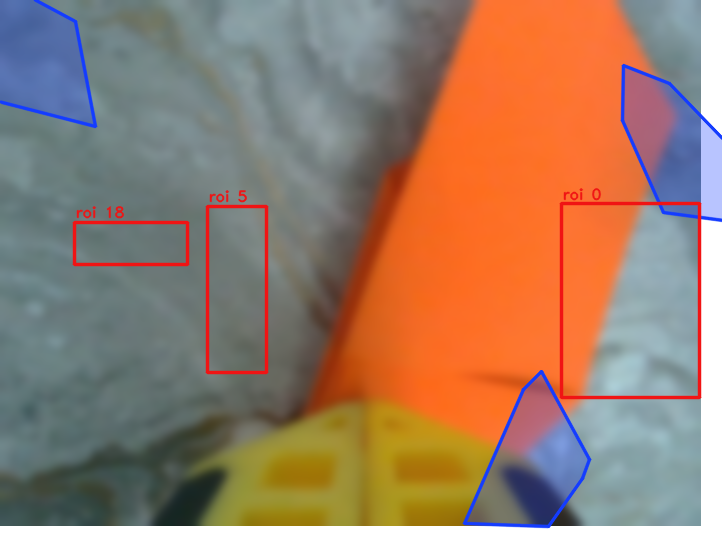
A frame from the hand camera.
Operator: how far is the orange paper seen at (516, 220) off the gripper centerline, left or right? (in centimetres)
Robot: right by 4 centimetres
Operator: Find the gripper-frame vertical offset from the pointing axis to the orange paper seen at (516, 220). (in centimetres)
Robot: up by 3 centimetres
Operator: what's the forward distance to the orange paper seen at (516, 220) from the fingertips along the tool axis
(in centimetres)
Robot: ~4 centimetres
